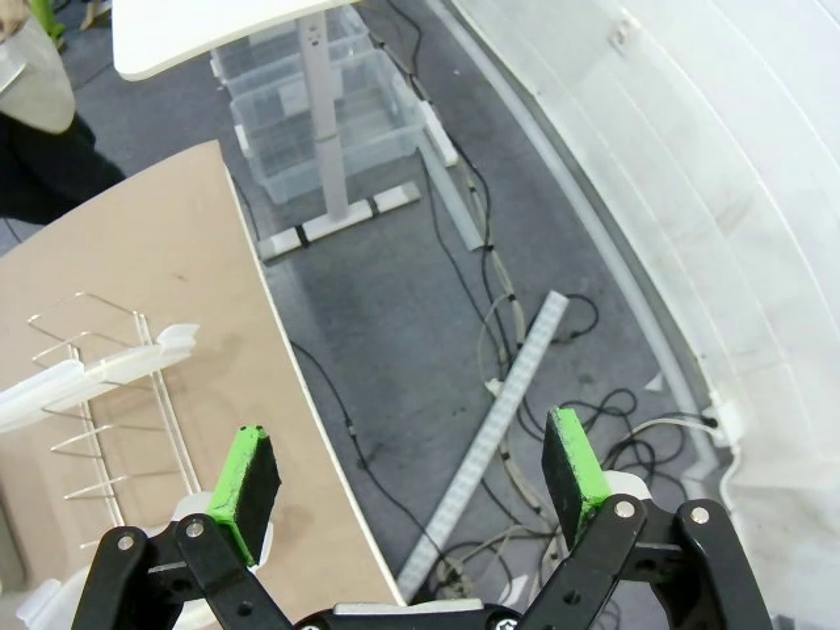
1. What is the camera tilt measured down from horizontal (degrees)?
74°.
